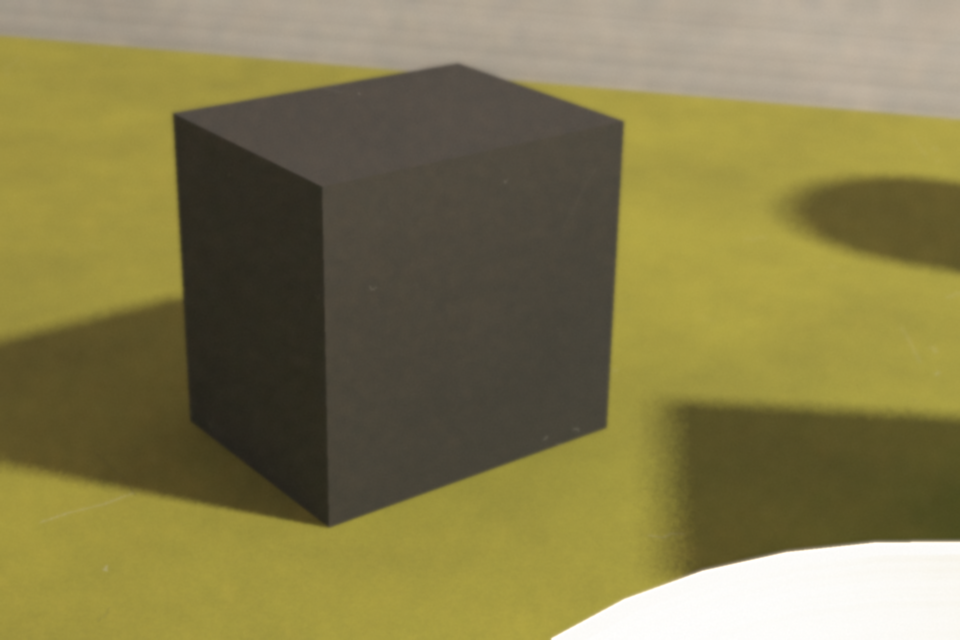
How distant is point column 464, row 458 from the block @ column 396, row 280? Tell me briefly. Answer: Estimated: 1.7 inches.
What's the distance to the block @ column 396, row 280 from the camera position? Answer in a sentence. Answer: It's 11.1 inches away.
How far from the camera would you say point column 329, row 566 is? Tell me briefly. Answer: 11.0 inches, roughly.
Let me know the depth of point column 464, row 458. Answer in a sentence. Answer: The depth is 12.0 inches.
